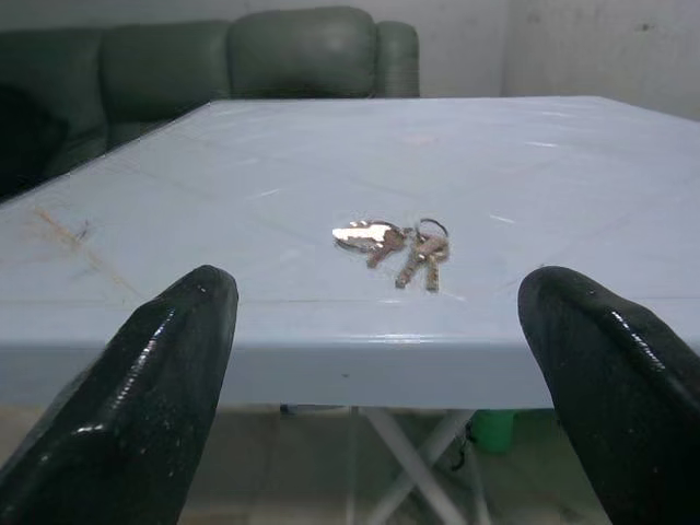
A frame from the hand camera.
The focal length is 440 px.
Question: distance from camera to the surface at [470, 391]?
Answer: 21.3 cm.

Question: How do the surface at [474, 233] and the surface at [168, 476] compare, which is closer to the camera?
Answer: The surface at [168, 476].

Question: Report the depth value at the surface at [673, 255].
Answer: 27.8 cm.

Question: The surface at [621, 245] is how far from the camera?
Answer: 29.3 cm.

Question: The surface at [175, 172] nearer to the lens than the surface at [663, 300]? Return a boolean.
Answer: False

